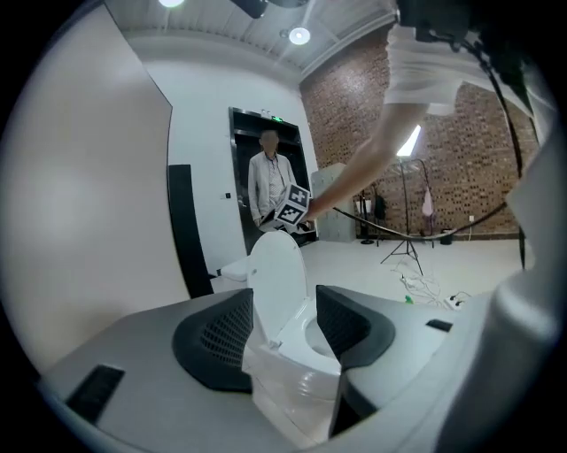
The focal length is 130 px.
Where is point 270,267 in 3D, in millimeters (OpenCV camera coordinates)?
(-58, 172, 505)

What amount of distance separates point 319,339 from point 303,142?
13.307 feet

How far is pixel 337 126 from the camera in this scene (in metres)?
2.92

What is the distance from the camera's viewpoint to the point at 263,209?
1.32 m

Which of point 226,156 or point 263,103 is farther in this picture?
point 263,103

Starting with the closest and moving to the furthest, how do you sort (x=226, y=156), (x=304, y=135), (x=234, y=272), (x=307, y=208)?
1. (x=307, y=208)
2. (x=234, y=272)
3. (x=226, y=156)
4. (x=304, y=135)

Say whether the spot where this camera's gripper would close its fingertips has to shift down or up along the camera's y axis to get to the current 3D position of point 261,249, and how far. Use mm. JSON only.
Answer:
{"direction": "down", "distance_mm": 39}

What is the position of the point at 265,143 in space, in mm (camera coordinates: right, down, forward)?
(-202, -804, 1219)

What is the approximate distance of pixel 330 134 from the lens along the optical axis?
3.13 meters

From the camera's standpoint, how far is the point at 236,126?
7.741ft

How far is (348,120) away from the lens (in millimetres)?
2641

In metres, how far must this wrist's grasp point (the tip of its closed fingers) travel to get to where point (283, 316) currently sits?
0.54

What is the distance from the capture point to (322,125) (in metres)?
3.23

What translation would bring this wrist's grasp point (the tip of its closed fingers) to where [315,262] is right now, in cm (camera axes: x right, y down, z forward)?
(50.7, 60.5, 208.7)

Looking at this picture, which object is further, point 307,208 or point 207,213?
point 207,213

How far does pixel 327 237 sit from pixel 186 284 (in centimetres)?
315.1

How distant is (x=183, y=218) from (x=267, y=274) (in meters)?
0.68

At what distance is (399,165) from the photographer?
2.09 metres

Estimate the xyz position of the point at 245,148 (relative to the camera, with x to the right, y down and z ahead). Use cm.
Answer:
(-83.2, -159.1, 253.7)

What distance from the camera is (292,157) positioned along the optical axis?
11.059ft

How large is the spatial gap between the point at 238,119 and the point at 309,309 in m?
3.42

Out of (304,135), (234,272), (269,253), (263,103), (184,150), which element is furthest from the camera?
(304,135)

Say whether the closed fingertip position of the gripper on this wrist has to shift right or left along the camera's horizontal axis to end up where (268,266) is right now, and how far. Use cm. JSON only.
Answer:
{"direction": "left", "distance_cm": 7.1}

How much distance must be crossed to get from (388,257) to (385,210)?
1.15 metres

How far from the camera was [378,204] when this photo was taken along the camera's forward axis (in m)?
2.38

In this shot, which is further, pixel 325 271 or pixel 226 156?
pixel 226 156

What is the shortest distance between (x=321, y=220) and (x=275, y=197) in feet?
7.76
